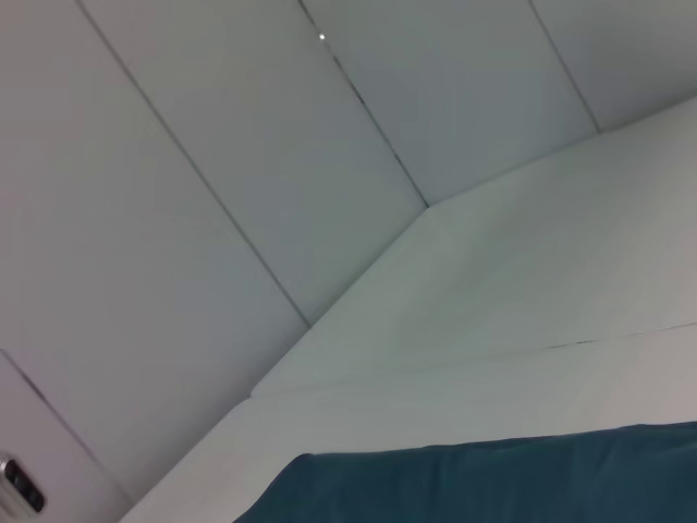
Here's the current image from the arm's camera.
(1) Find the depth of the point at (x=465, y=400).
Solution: About 0.60 meters from the camera.
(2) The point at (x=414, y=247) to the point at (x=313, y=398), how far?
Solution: 0.42 meters
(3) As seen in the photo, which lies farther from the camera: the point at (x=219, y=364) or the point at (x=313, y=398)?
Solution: The point at (x=219, y=364) is farther.
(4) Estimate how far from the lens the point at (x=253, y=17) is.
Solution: I'd say 1.21 meters.
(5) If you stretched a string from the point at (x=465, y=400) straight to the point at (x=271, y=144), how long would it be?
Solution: About 0.74 meters apart.
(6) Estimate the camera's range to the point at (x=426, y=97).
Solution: It's about 1.22 meters away.
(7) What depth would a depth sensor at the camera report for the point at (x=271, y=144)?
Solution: Maybe 1.20 meters.
